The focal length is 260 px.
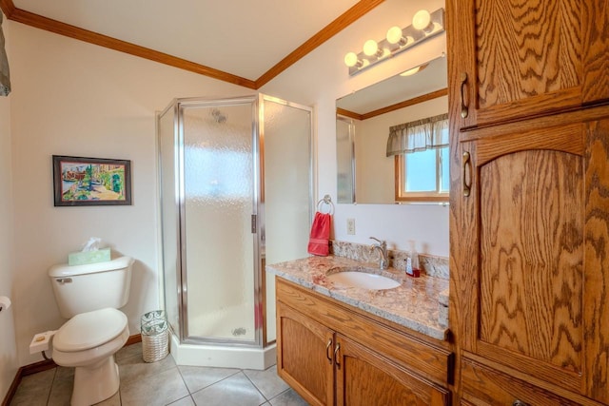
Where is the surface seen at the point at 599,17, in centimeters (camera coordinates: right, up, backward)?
(65, 41, -58)

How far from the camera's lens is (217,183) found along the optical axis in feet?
6.62

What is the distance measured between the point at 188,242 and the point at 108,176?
80 cm

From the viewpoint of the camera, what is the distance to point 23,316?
176 cm

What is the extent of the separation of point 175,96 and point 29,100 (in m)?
0.93

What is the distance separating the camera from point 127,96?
82.0 inches

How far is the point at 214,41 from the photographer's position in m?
2.04

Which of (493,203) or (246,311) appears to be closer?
(493,203)

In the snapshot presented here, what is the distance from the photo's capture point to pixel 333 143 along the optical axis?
6.23 feet

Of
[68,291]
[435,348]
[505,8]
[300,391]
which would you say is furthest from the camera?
[68,291]

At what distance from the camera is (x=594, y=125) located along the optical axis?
592 mm

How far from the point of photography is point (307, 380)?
1365mm

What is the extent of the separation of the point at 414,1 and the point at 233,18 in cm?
117

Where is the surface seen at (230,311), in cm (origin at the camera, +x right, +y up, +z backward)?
(-61, -90, -216)

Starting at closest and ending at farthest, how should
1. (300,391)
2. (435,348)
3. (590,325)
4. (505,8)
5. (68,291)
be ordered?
(590,325)
(505,8)
(435,348)
(300,391)
(68,291)

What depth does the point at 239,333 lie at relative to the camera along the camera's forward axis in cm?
202

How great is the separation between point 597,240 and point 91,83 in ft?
9.27

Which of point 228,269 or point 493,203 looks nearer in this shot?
point 493,203

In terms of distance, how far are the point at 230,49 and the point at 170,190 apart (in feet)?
4.13

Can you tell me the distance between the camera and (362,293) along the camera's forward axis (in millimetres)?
1116

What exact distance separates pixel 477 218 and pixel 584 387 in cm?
44

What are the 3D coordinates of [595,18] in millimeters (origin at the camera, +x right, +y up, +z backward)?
(651, 413, -583)

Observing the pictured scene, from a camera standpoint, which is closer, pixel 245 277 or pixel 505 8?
pixel 505 8
